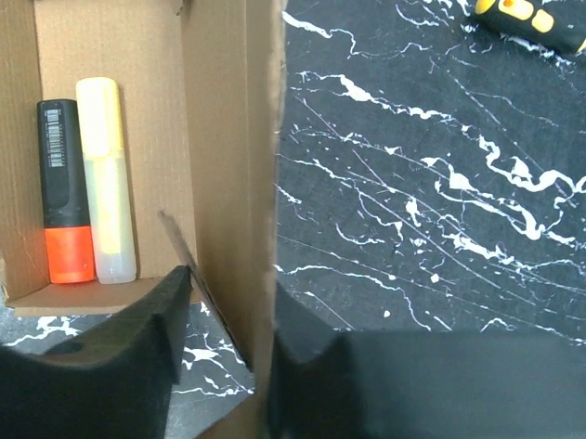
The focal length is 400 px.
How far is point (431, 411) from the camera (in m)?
0.03
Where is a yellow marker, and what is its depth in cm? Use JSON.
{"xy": [100, 125], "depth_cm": 22.4}
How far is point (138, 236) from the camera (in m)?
0.24
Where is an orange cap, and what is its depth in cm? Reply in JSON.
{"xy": [70, 248], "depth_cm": 22.6}
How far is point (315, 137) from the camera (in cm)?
29.7
